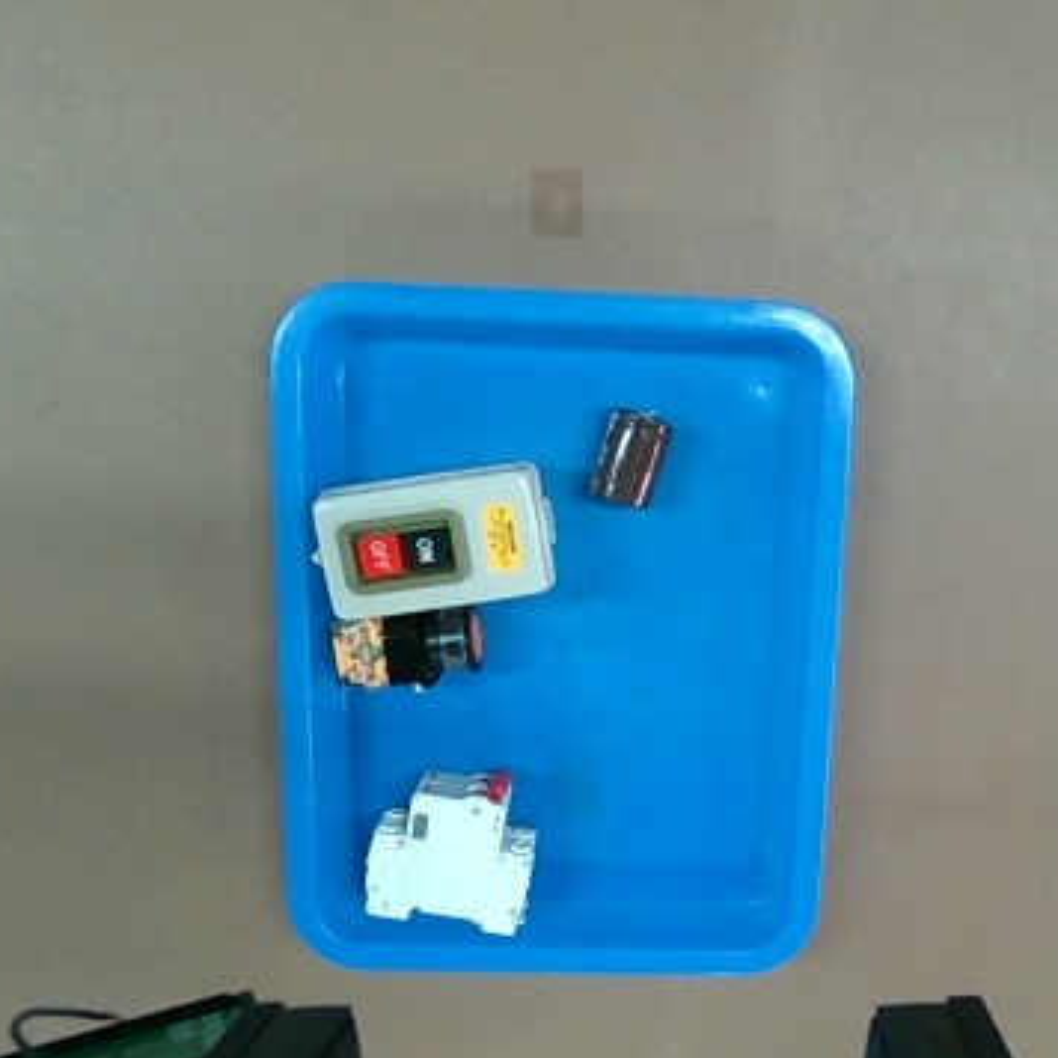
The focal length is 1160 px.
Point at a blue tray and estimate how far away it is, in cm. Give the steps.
Location: (655, 696)
Edge pixels: (555, 968), (564, 294)
Span in the image = √((564 - 555)² + (968 - 294)²) = 674 px
Real span ≈ 33.0 cm
Depth = focal length · real span / span in the image = 1160 · 33.0 / 674 = 56.8 cm
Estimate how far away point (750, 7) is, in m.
0.516
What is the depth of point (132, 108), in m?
0.512
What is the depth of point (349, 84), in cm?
51.5
